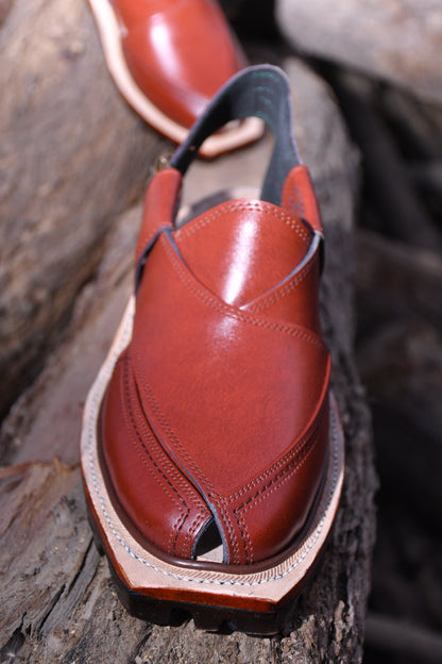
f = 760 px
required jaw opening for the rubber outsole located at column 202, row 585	11.1 cm
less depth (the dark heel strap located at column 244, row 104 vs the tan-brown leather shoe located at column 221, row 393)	the tan-brown leather shoe
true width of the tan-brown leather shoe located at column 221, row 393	9.9 cm
